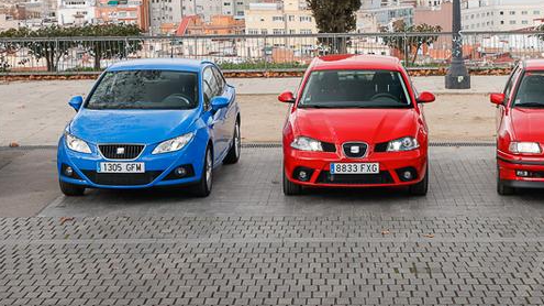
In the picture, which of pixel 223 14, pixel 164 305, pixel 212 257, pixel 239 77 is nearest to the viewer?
pixel 164 305

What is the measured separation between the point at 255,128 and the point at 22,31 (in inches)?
505

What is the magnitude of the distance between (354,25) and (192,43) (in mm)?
7088

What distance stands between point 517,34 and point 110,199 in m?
16.0

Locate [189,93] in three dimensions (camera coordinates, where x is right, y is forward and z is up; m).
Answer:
(-1.02, 13.72, 0.75)

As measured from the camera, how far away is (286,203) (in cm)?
1257

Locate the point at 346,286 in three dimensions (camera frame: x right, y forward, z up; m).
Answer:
(0.61, 8.89, -1.07)

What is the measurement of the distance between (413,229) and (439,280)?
6.69 feet

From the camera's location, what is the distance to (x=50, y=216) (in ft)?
39.8

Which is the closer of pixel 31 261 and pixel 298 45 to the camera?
pixel 31 261

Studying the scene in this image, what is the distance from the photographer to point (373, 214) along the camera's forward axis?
11898 mm

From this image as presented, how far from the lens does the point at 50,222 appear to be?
463 inches

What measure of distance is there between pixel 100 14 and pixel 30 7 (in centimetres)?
898

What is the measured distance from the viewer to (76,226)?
1158 cm

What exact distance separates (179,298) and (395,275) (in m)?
1.83

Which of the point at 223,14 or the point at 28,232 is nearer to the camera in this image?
the point at 28,232

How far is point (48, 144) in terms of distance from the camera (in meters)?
17.4

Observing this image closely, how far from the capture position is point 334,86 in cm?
1366

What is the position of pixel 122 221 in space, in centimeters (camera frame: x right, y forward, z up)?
(-157, 1175, -72)

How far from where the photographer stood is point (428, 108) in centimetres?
2086

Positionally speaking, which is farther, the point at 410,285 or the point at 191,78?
the point at 191,78

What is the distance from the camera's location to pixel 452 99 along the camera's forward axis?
2201 centimetres

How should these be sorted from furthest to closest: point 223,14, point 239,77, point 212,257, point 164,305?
point 223,14 → point 239,77 → point 212,257 → point 164,305
